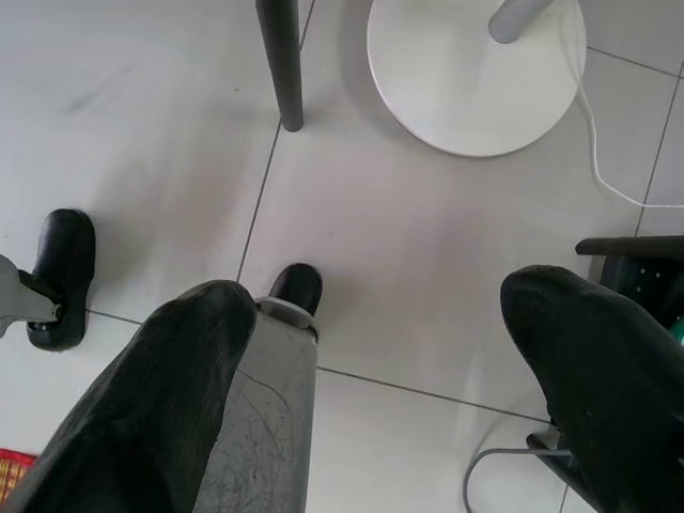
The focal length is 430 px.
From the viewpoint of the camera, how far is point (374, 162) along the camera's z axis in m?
0.65

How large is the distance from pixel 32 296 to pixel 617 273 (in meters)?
0.76

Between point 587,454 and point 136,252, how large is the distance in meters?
0.64

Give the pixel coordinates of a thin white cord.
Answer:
[595,154]

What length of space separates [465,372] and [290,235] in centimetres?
33.8

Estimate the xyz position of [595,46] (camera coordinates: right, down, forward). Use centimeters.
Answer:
(41.2, -33.0, 69.8)

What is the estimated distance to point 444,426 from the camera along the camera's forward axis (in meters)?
0.66

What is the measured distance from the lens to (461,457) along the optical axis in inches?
26.12

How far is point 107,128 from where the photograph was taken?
61.4cm

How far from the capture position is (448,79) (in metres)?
0.63

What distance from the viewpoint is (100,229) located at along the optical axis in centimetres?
61.7

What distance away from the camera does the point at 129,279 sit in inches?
24.43

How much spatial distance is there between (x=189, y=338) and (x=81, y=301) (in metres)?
0.63

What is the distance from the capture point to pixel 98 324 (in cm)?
62.1

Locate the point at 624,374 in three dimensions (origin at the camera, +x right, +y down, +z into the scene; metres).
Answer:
(0.042, 0.018, 0.065)
